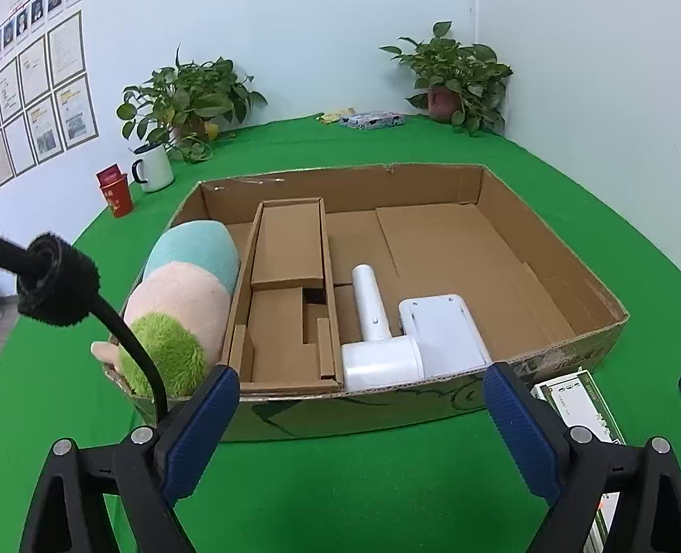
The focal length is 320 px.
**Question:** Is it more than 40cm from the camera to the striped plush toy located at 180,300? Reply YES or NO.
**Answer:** NO

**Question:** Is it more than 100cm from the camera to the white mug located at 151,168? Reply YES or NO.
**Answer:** NO

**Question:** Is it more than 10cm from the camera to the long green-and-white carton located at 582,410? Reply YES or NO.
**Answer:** YES

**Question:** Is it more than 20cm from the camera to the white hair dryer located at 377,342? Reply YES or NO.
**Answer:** YES

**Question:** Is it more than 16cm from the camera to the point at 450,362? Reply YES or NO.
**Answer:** YES

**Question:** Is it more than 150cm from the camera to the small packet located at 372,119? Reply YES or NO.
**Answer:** NO

